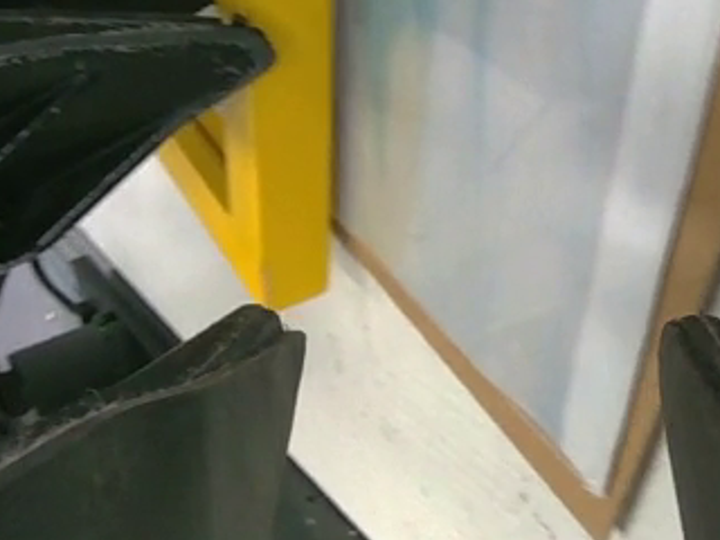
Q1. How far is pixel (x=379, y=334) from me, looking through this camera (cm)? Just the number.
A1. 28.5

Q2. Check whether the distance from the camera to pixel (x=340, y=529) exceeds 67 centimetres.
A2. no

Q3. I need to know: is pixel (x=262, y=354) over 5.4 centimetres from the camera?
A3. yes

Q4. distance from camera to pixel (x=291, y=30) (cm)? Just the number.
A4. 21.8

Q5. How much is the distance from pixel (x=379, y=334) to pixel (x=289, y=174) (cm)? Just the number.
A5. 6.1

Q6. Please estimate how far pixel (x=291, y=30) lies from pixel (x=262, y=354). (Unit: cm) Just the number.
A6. 10.7

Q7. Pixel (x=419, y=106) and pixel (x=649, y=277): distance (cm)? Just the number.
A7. 7.0

